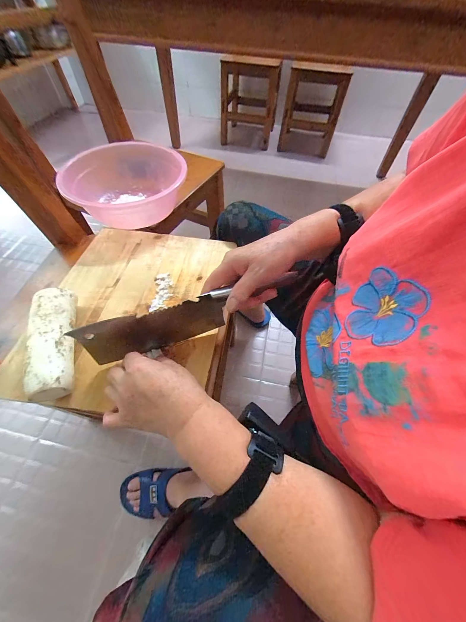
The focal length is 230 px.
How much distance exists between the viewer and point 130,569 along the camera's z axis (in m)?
0.455

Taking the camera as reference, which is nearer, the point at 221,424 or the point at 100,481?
the point at 221,424

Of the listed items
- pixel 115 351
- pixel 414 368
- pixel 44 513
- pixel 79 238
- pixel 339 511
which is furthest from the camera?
pixel 44 513

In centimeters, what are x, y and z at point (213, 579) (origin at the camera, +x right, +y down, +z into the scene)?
(-1.7, 23.8, 20.5)

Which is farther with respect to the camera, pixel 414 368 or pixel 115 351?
pixel 115 351

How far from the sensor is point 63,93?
1879 millimetres

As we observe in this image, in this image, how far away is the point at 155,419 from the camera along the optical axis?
24.2 centimetres

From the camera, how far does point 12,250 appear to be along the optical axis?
1.090 meters

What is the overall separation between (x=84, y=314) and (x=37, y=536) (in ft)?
1.907

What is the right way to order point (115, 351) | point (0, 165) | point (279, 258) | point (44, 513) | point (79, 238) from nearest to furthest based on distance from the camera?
point (279, 258) → point (115, 351) → point (0, 165) → point (79, 238) → point (44, 513)

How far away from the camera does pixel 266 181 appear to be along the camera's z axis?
5.007 feet

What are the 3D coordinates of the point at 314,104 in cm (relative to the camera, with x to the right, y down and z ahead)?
(57.5, -146.2, 164.1)

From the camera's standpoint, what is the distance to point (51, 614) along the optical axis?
47.2 cm

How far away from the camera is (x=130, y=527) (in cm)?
55.8

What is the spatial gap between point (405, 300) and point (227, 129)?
200.9 cm

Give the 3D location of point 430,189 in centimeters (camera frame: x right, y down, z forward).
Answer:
(16.7, -10.3, 19.6)

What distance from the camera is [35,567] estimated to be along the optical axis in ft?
1.672

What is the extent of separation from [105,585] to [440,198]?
2.854 ft

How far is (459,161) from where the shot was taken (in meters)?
0.173

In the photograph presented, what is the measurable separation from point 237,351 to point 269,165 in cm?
148.8

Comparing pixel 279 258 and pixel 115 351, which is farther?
pixel 115 351

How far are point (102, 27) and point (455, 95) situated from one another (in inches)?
62.03

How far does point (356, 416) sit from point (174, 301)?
31.3 centimetres
